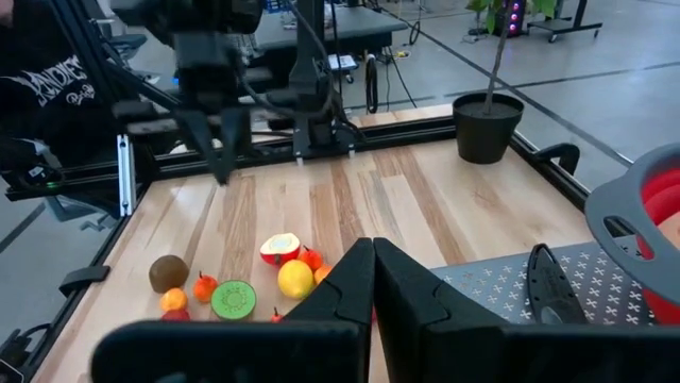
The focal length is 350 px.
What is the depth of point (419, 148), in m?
0.71
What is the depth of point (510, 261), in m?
0.28
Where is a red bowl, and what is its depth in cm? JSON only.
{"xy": [662, 187], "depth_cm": 23.9}
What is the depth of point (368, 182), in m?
0.63
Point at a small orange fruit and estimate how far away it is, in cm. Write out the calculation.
Location: (173, 299)
Opposite edges: (161, 301), (186, 297)
Size in the image = √((186 - 161)² + (301 - 297)²) = 25 px
True size ≈ 2.9 cm
Distance from the camera = focal length · true size / size in the image = 350 · 2.9 / 25 = 40.6 cm
